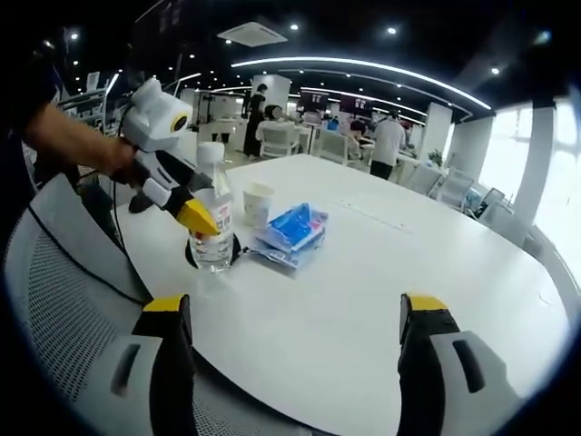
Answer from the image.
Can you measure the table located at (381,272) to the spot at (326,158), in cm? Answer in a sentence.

Taking depth into account, the table located at (381,272) and the spot at (326,158) are 245.0 cm apart.

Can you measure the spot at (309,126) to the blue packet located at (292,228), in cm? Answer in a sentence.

Taking depth into account, the spot at (309,126) and the blue packet located at (292,228) are 363.0 cm apart.

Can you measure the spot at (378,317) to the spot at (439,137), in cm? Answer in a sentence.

Taking depth into account, the spot at (378,317) and the spot at (439,137) are 573.9 cm apart.

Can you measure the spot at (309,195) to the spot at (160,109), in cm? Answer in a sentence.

Taking depth into account, the spot at (309,195) and the spot at (160,109) are 54.6 cm apart.

